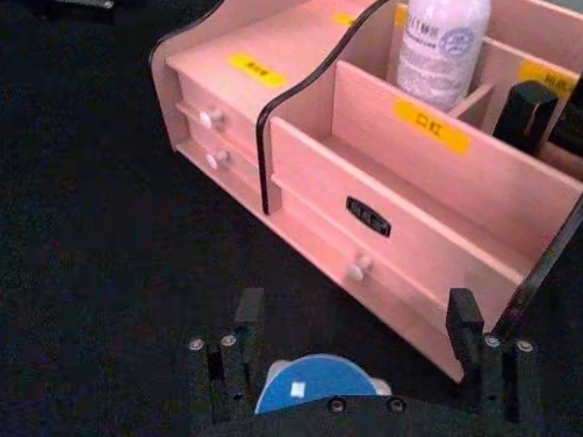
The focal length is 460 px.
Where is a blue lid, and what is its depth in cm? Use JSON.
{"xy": [321, 375], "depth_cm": 19.5}
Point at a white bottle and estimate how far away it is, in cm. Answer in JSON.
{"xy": [450, 0], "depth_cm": 22.8}
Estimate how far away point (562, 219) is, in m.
0.228
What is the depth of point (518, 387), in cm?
12.0
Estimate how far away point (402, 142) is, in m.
0.281
